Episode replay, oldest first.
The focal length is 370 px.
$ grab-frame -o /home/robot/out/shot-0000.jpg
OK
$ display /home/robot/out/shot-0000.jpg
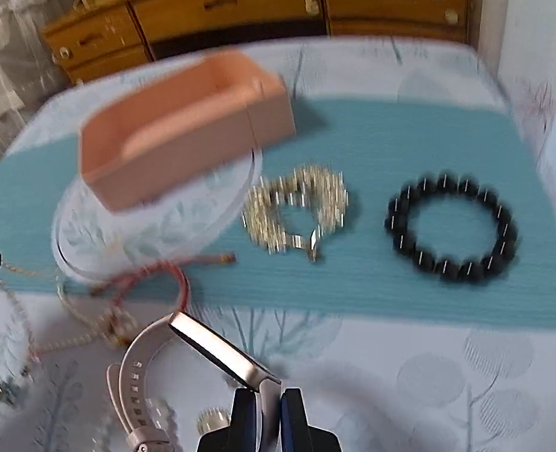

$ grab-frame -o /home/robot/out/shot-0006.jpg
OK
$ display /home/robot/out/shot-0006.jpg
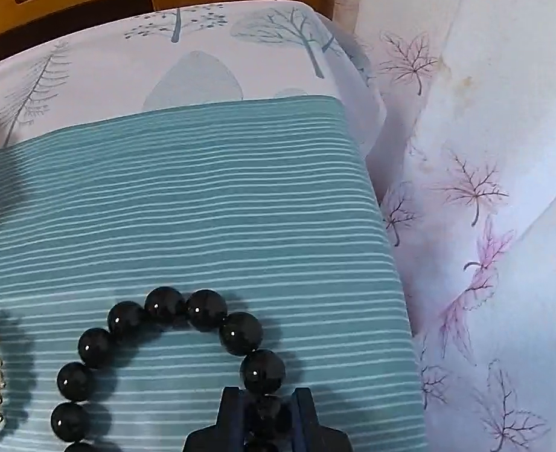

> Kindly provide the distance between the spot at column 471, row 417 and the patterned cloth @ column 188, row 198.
29.1 centimetres
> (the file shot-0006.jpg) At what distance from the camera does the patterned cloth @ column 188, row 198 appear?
16.7 centimetres
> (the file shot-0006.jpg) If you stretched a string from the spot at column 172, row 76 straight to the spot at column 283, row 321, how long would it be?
17.7 centimetres
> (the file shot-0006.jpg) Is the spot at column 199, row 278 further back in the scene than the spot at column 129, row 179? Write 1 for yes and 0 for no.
0
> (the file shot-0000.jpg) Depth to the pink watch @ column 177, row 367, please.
19.7 centimetres
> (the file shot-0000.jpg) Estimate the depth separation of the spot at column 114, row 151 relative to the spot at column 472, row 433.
20.8 centimetres
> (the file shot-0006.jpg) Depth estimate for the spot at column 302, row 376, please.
12.4 centimetres
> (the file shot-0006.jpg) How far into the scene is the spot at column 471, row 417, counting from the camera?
26.3 centimetres
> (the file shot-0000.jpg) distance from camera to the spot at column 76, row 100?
50.8 centimetres
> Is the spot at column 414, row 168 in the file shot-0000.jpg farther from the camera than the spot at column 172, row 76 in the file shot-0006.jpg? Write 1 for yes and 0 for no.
1
